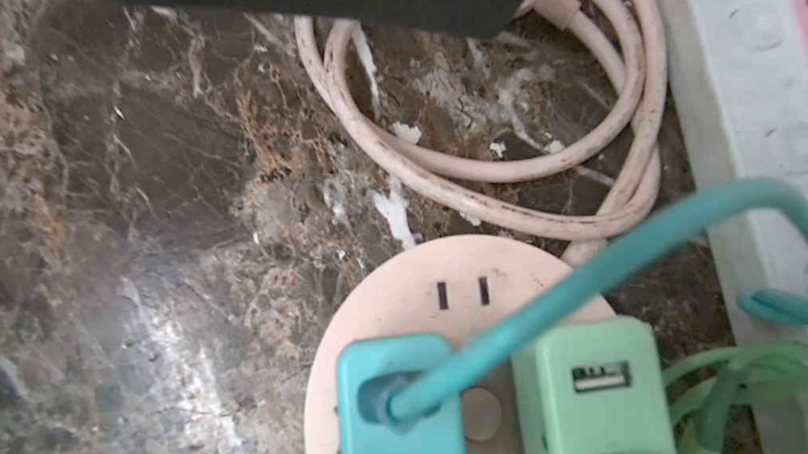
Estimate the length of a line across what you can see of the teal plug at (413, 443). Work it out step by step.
Physical size ≈ 2.4 cm
Endpoints: (339, 451), (463, 438)
Apparent size = √((463 - 339)² + (451 - 438)²) = 125 px
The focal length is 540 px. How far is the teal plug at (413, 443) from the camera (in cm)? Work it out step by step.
Depth = focal length × physical size / apparent size = 540 × 2.4 / 125 = 10.4 cm
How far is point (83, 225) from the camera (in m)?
0.20
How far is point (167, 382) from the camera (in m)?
0.18
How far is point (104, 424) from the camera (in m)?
0.18
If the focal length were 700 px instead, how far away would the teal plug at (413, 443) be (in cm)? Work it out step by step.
Depth = focal length × physical size / apparent size = 700 × 2.4 / 125 = 13.4 cm
